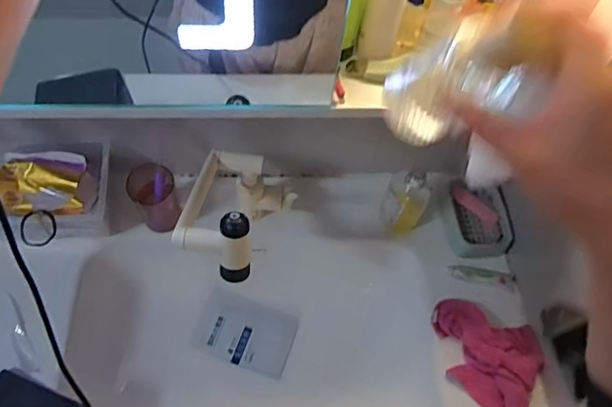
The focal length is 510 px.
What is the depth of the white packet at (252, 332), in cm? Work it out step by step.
Endpoints: (201, 314), (290, 351)
True size ~ 16.2 cm
Size in the image = sqrt((290 - 201)**2 + (351 - 314)**2) = 96 px
Depth = focal length * true size / size in the image = 510 * 16.2 / 96 = 86.1 cm
